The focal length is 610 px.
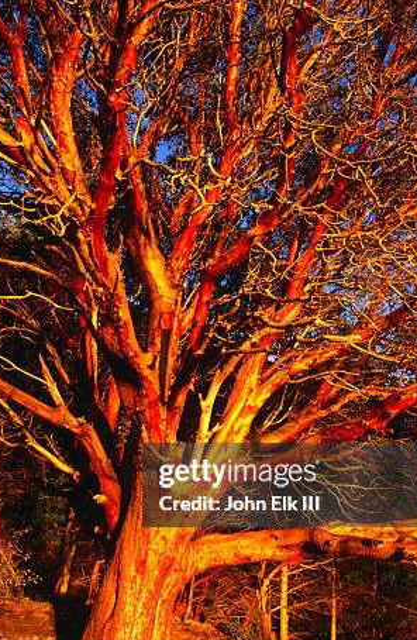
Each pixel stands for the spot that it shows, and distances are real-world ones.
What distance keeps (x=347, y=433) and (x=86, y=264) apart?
3.94 m

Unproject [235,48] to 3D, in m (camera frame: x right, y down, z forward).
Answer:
(0.34, -3.34, 7.68)

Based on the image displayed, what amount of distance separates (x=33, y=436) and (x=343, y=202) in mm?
5123

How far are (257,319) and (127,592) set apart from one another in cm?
317

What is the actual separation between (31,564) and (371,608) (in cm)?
968

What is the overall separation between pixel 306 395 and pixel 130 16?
663 centimetres

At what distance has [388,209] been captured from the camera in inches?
315

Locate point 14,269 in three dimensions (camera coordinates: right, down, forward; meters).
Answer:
(-3.18, -0.82, 10.16)

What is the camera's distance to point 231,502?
9.74 metres

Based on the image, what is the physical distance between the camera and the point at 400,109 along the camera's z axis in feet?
23.4

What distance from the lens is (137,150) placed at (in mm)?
6978

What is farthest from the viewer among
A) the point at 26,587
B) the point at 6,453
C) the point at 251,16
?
the point at 26,587

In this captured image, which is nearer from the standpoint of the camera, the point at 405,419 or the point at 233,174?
the point at 233,174

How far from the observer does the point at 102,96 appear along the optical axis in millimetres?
6836

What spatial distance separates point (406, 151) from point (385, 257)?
1155 mm

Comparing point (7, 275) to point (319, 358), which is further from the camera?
point (7, 275)

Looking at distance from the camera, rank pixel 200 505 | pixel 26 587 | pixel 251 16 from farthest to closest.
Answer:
1. pixel 26 587
2. pixel 251 16
3. pixel 200 505

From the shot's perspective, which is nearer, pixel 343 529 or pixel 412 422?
pixel 343 529

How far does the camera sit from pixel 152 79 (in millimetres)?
7396

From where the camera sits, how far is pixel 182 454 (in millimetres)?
6857

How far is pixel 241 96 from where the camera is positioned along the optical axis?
813cm

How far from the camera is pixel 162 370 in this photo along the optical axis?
23.5 ft

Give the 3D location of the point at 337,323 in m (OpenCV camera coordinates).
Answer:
(1.28, 0.04, 6.08)
